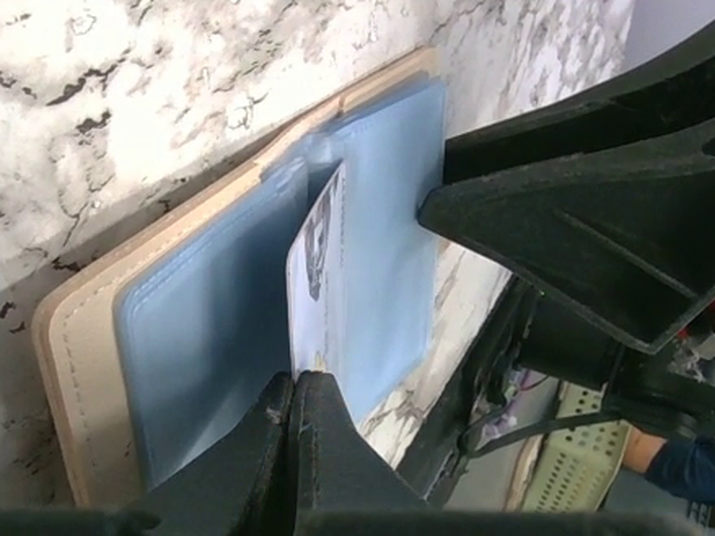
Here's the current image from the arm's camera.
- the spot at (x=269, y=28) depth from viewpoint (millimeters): 142
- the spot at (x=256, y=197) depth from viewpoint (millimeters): 139
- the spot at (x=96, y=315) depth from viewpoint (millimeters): 106
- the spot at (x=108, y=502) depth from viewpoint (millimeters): 119
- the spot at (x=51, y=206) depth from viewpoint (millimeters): 105
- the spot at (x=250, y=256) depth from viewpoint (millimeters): 141
